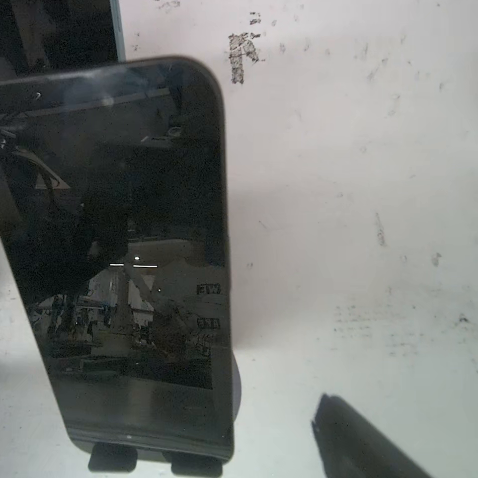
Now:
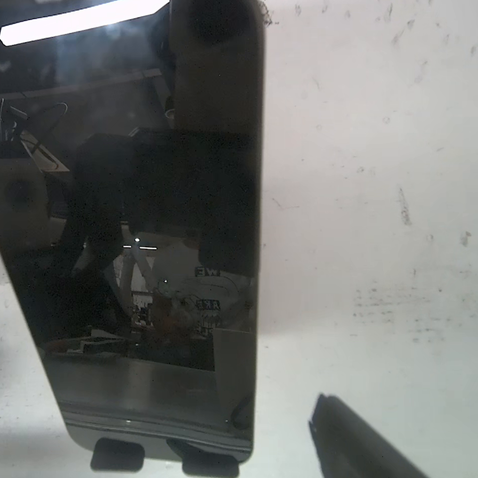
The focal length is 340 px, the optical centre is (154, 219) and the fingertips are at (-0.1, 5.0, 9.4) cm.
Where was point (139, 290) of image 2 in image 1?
[139, 307]
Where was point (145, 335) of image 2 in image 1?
[145, 354]
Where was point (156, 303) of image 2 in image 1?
[156, 321]
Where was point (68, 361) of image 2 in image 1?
[69, 379]
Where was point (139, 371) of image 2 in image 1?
[138, 389]
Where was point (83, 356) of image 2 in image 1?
[84, 374]
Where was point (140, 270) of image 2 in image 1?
[137, 287]
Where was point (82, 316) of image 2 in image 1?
[82, 334]
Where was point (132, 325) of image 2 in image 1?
[133, 344]
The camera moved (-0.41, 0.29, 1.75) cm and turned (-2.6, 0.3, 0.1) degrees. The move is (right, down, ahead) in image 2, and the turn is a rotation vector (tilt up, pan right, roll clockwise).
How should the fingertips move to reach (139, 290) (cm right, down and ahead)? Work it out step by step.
Same point in image 1: (139, 307)
Lens distortion: small
Corrected for the turn = (139, 307) rotated by (2.6, -0.3, -0.1) degrees = (138, 291)
Disparity in x = 138 - 139 = -1 px, too small to triangulate
Estimated depth ~ 10.1 cm
Right of the camera = (x - centre x) * depth / focal length = (139 - 154) * 10.1 / 340 = -0.4 cm
Down from the camera = (y - centre y) * depth / focal length = (290 - 219) * 10.1 / 340 = 2.1 cm
Offset = (right, down, depth) - fingertips = (-0.4, 2.1, 10.1) - (-0.1, 5.0, 9.4) = (-0.3, -2.9, 0.7) cm
Is that point where the fingertips would close? no
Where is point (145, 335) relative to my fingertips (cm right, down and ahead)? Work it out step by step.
Same point in image 1: (145, 354)
Lens distortion: small
Corrected for the turn = (145, 354) rotated by (2.6, -0.3, -0.1) degrees = (144, 336)
Disparity in x = 144 - 145 = -1 px, too small to triangulate
Estimated depth ~ 10.9 cm
Right of the camera ~ -0.3 cm
Down from the camera ~ 3.5 cm
Offset = (right, down, depth) - fingertips = (-0.3, 3.5, 10.9) - (-0.1, 5.0, 9.4) = (-0.2, -1.5, 1.5) cm
Is that point where the fingertips would close? no
